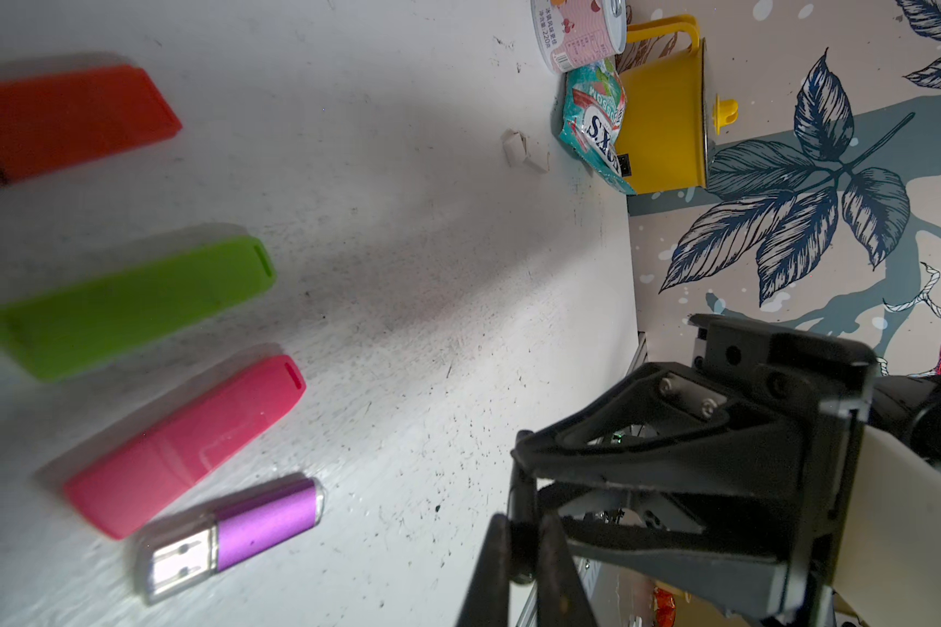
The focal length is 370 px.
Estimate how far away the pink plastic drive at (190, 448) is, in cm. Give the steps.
Actual size ≈ 1.9 cm
Endpoints: (168, 414), (208, 474)
Apparent size = √((208 - 168)² + (474 - 414)²) = 72 px
Distance from the camera = focal length · actual size / apparent size = 370 · 1.9 / 72 = 9.8 cm
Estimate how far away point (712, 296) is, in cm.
65.9
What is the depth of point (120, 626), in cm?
9.8
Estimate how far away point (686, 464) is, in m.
0.10
